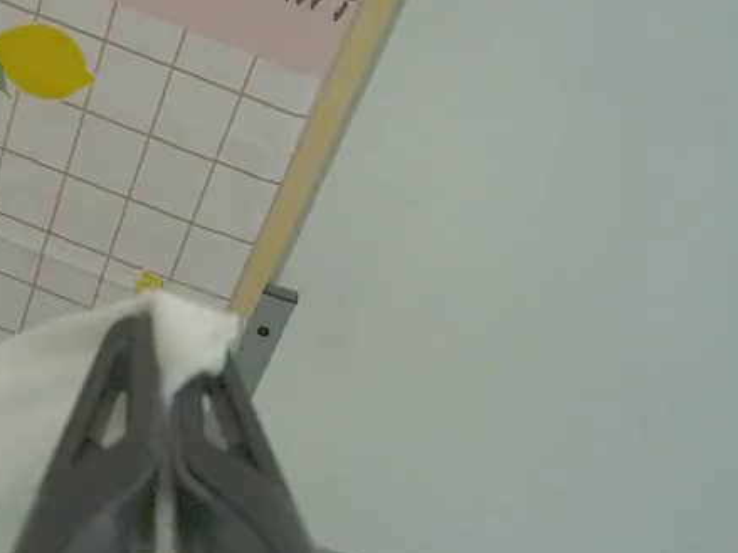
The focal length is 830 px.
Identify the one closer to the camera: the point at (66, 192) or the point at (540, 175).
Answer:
point at (66, 192)
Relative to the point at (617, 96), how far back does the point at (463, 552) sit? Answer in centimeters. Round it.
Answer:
23
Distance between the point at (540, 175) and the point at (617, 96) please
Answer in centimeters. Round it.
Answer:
9
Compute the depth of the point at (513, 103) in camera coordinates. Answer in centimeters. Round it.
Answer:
76
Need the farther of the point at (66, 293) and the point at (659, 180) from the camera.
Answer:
point at (659, 180)
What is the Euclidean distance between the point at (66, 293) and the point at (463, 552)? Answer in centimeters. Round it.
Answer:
58
